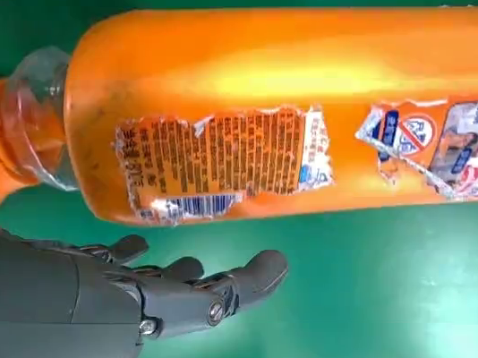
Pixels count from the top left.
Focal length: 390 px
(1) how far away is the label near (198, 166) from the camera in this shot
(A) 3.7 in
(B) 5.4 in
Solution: B
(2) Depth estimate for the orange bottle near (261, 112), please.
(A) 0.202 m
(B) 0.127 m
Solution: B
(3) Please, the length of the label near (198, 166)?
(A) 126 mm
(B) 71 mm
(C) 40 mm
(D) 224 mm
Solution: B
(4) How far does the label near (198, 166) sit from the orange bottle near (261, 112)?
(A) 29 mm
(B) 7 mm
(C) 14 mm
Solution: A
